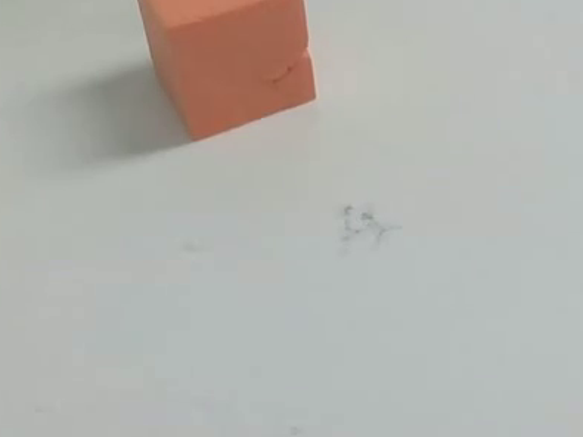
Given the surface at (143, 340) and the surface at (98, 74), return the one closer to the camera.
It's the surface at (143, 340).
From the camera's point of view, is the surface at (222, 56) more than 20 inches away? Answer yes or no.
no
depth of the surface at (369, 140)
[inches]
The camera is 13.2 inches from the surface at (369, 140).
What distance separates the surface at (360, 290) from the camera? [inches]
The surface at (360, 290) sits about 11.8 inches away.
So is the surface at (319, 216) further from the camera than 20 inches, would you say? Answer yes or no.
no
Camera-to-surface at (264, 164) range? [inches]
It's 13.1 inches away.
The surface at (143, 340) is how far from the surface at (222, 56)? [inches]
Just about 2.9 inches.
